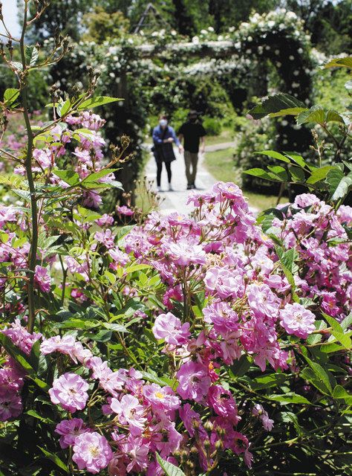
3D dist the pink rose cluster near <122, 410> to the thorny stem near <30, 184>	27 cm
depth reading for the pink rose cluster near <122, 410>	89 cm
